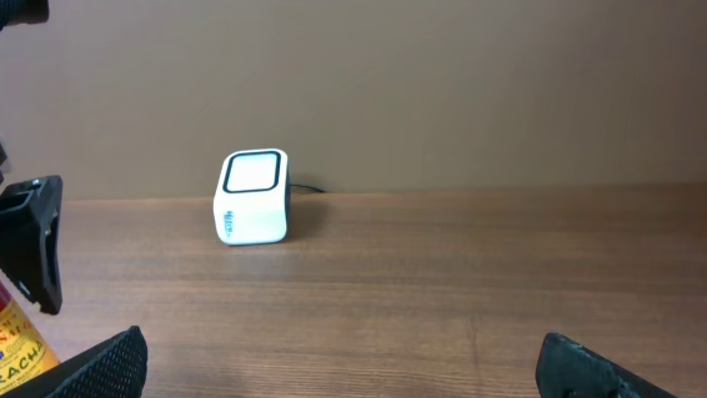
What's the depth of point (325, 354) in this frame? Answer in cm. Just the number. 33.9
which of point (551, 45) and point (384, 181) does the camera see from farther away point (384, 181)
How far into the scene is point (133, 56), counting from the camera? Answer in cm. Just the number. 57.9
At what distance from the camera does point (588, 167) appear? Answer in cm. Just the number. 60.0
